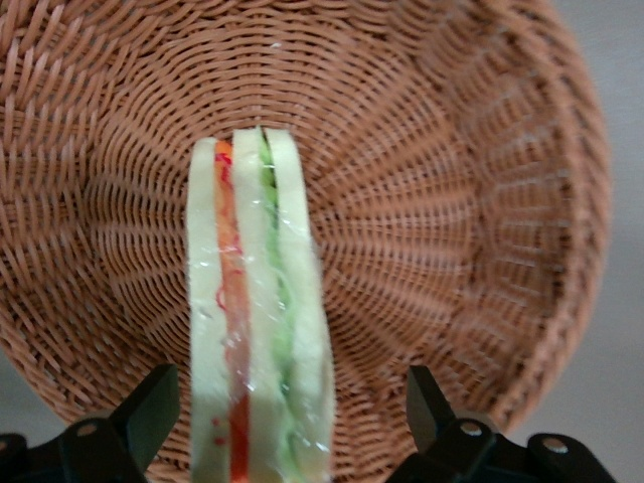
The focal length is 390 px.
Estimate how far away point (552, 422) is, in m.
0.243
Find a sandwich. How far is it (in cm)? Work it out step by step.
Position in the image: (257, 322)
Edge pixels: (190, 306), (321, 304)
Size in the image = √((321 - 190)² + (306 - 304)²) = 131 px
Real size ≈ 4.7 cm
Depth = focal length · real size / size in the image = 390 · 4.7 / 131 = 14.0 cm
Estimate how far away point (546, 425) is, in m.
0.244
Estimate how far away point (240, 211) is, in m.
0.153
